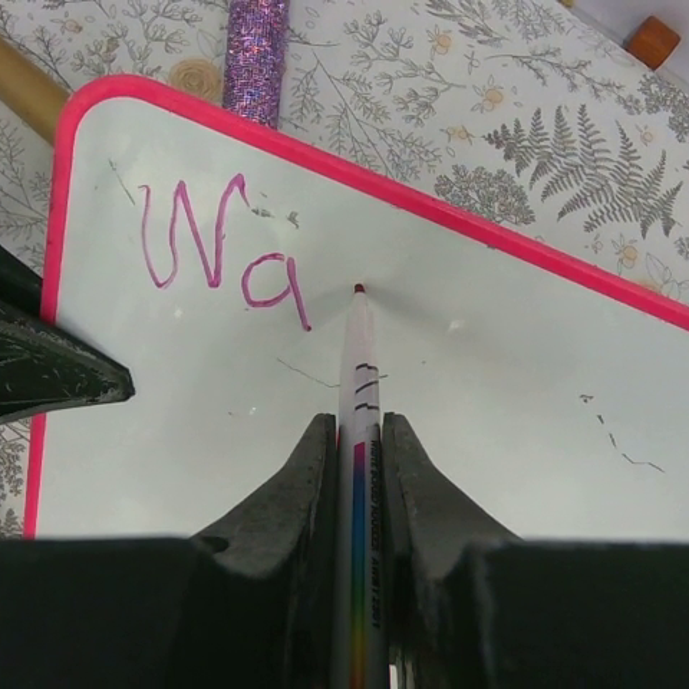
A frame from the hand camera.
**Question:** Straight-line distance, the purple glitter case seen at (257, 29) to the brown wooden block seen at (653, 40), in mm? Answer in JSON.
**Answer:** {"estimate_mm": 306}

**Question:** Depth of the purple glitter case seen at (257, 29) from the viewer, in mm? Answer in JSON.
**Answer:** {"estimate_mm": 418}

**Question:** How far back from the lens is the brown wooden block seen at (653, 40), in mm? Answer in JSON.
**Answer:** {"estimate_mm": 480}

